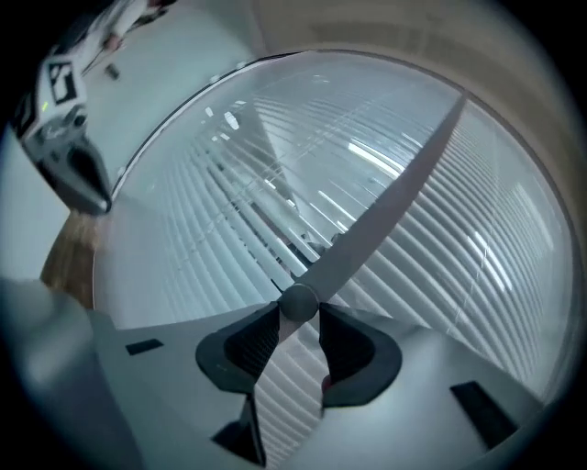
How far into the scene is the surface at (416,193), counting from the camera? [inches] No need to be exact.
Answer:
5 inches
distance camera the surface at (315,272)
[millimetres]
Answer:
117 millimetres
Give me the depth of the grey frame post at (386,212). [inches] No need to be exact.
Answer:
5 inches
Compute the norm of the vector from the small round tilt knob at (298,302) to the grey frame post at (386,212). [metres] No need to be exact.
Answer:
0.12 metres
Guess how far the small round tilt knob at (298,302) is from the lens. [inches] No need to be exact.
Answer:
4 inches
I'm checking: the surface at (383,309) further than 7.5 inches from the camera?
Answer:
no
